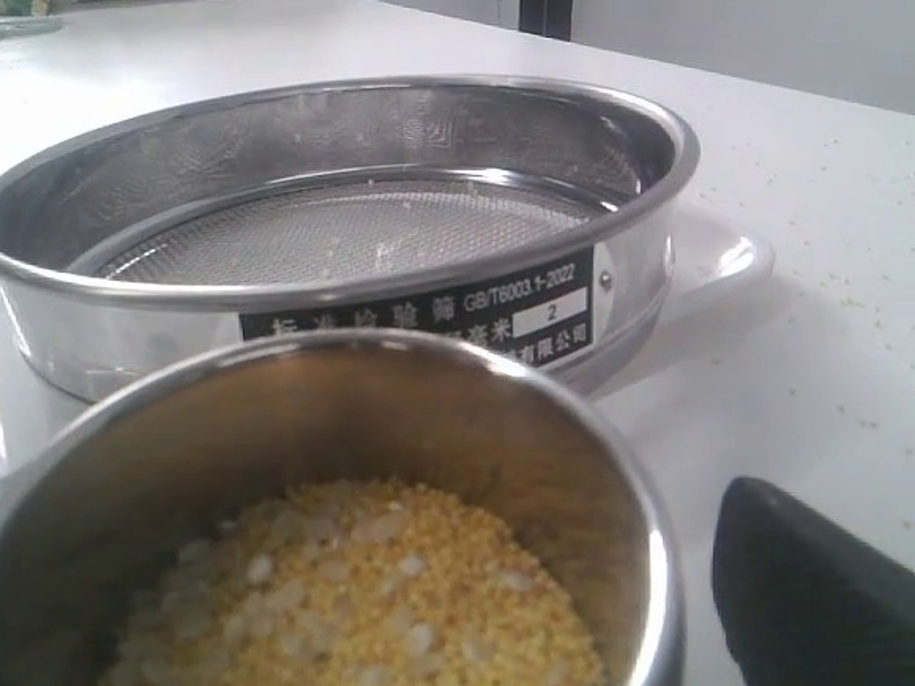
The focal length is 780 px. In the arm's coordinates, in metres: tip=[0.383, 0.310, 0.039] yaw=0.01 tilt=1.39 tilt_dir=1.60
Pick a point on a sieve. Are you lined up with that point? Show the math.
Sieve: at (492, 213)
Going straight down, the gripper lands at: (405, 521)
Offset right in the picture ~ 0.034 m
Offset up in the picture ~ 0.203 m
Picture right, in the arm's axes = (cos(yaw), sin(yaw)) = (cos(0.01), sin(0.01)) = (1.000, 0.010)
Picture up, in the arm's axes = (-sin(yaw), cos(yaw)) = (-0.010, 1.000)
Move = offset right * picture right + offset up * picture up = 0.034 * (1.000, 0.010) + 0.203 * (-0.010, 1.000) = (0.032, 0.203) m
Target = tip + move = (0.383, 0.310) + (0.032, 0.203) = (0.415, 0.513) m
Length of the move = sqrt(0.032**2 + 0.203**2) = 0.206 m
Lined up (within 0.02 m)? 0.206 >= 0.02, so no
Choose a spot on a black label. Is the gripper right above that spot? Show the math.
Black label: at (530, 316)
Going straight down, the gripper lands at: (405, 521)
Offset right in the picture ~ 0.028 m
Offset up in the picture ~ 0.053 m
Picture right, in the arm's axes = (cos(yaw), sin(yaw)) = (cos(0.01), sin(0.01)) = (1.000, 0.010)
Picture up, in the arm's axes = (-sin(yaw), cos(yaw)) = (-0.010, 1.000)
Move = offset right * picture right + offset up * picture up = 0.028 * (1.000, 0.010) + 0.053 * (-0.010, 1.000) = (0.027, 0.053) m
Target = tip + move = (0.383, 0.310) + (0.027, 0.053) = (0.410, 0.363) m
Length of the move = sqrt(0.027**2 + 0.053**2) = 0.059 m
Lined up (within 0.02 m)? 0.059 >= 0.02, so no
